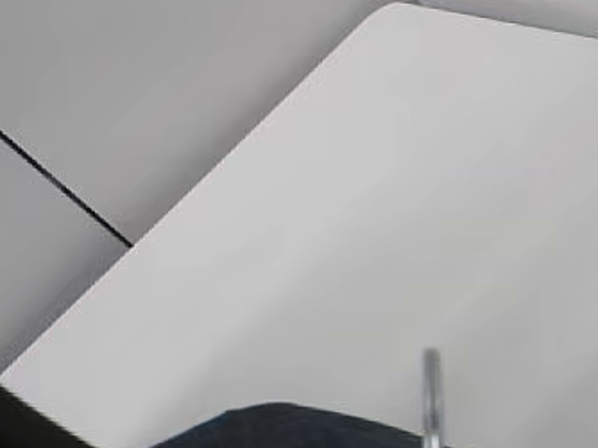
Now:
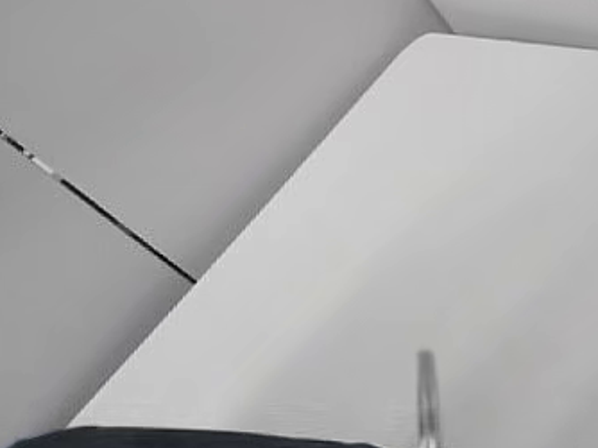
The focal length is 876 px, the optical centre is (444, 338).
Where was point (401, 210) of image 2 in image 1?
[359, 186]
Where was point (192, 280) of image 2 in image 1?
[127, 243]
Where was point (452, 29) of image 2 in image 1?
[419, 0]
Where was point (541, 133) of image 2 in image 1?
[512, 116]
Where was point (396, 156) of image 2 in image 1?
[356, 129]
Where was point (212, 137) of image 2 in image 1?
[158, 92]
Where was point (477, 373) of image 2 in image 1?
[435, 364]
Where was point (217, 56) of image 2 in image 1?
[169, 6]
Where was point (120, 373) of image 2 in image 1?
[44, 337]
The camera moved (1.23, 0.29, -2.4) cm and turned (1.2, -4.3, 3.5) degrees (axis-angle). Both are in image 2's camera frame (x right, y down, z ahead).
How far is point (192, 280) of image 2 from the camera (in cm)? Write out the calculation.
Same point in image 1: (127, 243)
Lens distortion: small
Without the rotation = (127, 243) rotated by (-1.2, 4.3, -3.5) degrees = (196, 281)
Shift in x = 196 − 192 = 4 px, too small to triangulate
Depth by eye ≈ 79.8 cm
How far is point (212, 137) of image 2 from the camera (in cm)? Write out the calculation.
Same point in image 1: (158, 92)
Lens distortion: small
Without the rotation = (158, 92) rotated by (-1.2, 4.3, -3.5) degrees = (217, 132)
Shift in x = 217 − 212 = 5 px, too small to triangulate
Depth by eye ≈ 75.4 cm
